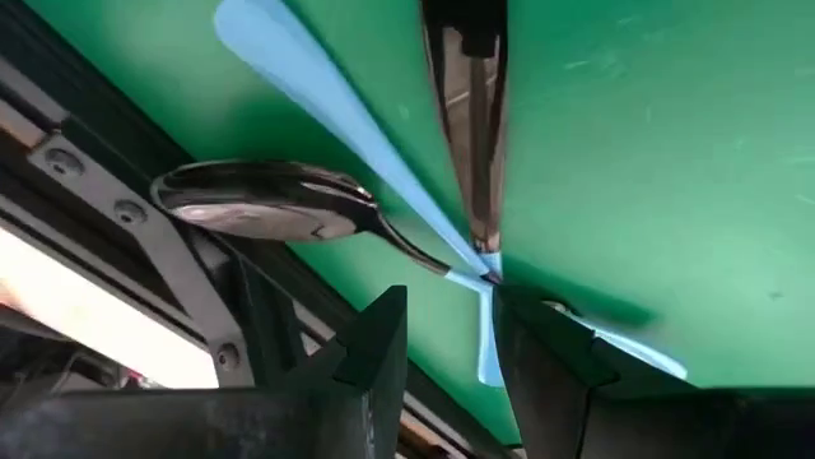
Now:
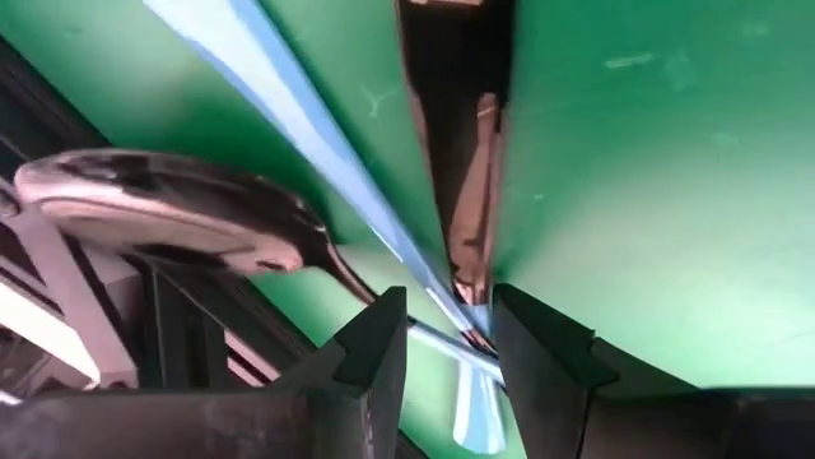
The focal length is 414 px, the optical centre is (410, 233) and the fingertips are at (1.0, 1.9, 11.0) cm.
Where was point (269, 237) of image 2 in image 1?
[333, 215]
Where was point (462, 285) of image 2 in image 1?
[479, 241]
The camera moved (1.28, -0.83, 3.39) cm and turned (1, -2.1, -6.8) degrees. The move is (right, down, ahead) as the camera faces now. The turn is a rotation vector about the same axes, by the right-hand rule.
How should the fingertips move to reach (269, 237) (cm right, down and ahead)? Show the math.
Same point in image 1: (333, 215)
Lens distortion: small
Corrected for the turn = (333, 215) rotated by (-1, 2.1, 6.8) degrees = (351, 214)
Disparity in x = 351 - 269 = 82 px
Pixels from centre = 351 - 410 = -59 px
Depth = (focal length · move right - pixels from centre · move ahead) / disparity = (414 · 1.28 - (-59) · 3.39) / 82 = (529.92 - (-200.01)) / 82 = 729.93 / 82 = 8.9 cm
Right of the camera = (x - centre x) · depth / focal length = (269 - 410) · 8.9 / 414 = -3.0 cm
Down from the camera = (y - centre y) · depth / focal length = (237 - 233) · 8.9 / 414 = 0.1 cm
From the fingertips = (right, down, depth) - fingertips = (-3.0, 0.1, 8.9) - (1.0, 1.9, 11.0) = (-4.0, -1.8, -2.1) cm
Would closing now pinch that exact spot? no
